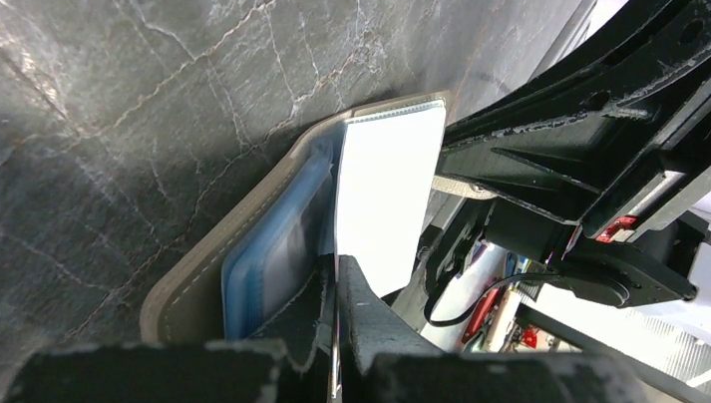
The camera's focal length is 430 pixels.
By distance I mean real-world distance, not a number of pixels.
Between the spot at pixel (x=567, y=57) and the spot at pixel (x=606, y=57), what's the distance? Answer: approx 1.7 cm
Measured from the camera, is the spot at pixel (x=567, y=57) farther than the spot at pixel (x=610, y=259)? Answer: No.
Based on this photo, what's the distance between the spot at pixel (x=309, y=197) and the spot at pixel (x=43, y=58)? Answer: Straight line: 7.8 cm.
